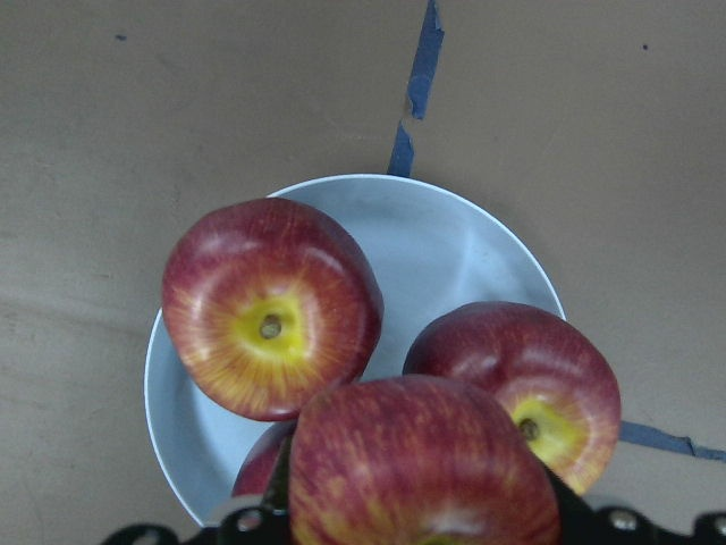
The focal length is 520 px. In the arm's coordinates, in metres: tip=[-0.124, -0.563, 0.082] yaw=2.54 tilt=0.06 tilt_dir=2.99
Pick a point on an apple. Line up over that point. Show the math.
Apple: at (420, 460)
Spot straight below the gripper: (382, 386)
Gap right in the picture ≈ -0.003 m
Gap up in the picture ≈ 0.025 m, ignoring height (the point only appears below the landing spot because of the viewpoint)
Picture right, in the arm's axes = (cos(yaw), sin(yaw)) = (cos(2.54), sin(2.54)) = (-0.824, 0.566)
Picture up, in the arm's axes = (-sin(yaw), cos(yaw)) = (-0.566, -0.824)
Move = gap right · picture right + gap up · picture up = -0.003 · (-0.824, 0.566) + 0.025 · (-0.566, -0.824) = (-0.012, -0.022) m
Target = tip + move = (-0.124, -0.563) + (-0.012, -0.022) = (-0.136, -0.585) m
Distance to move = √((-0.012)² + (-0.022)²) = 0.025 m
Already lined up (within 0.02 m)? 0.025 ≥ 0.02, so no
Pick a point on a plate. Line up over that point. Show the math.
Plate: at (454, 232)
Spot straight below the gripper: (382, 386)
Gap right in the picture ≈ 0.031 m
Gap up in the picture ≈ 0.071 m
Picture right, in the arm's axes = (cos(yaw), sin(yaw)) = (cos(2.54), sin(2.54)) = (-0.824, 0.566)
Picture up, in the arm's axes = (-sin(yaw), cos(yaw)) = (-0.566, -0.824)
Move = gap right · picture right + gap up · picture up = 0.031 · (-0.824, 0.566) + 0.071 · (-0.566, -0.824) = (-0.066, -0.041) m
Target = tip + move = (-0.124, -0.563) + (-0.066, -0.041) = (-0.190, -0.604) m
Distance to move = √((-0.066)² + (-0.041)²) = 0.078 m
Already lined up (within 0.02 m)? 0.078 ≥ 0.02, so no
